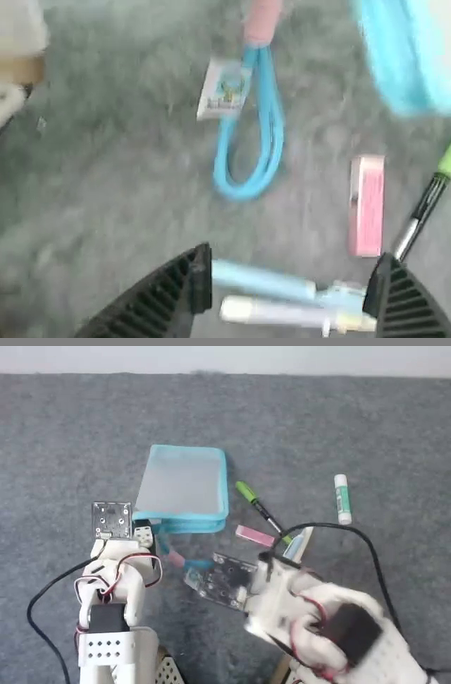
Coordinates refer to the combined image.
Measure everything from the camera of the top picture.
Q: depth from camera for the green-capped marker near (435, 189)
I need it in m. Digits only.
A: 0.277
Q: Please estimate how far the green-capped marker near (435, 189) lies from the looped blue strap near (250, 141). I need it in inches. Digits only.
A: 5.1
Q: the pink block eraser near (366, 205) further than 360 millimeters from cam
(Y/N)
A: N
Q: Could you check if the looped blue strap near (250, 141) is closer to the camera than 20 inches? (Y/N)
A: Y
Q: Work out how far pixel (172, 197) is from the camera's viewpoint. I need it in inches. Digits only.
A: 9.8
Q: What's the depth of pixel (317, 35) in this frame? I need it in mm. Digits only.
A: 276
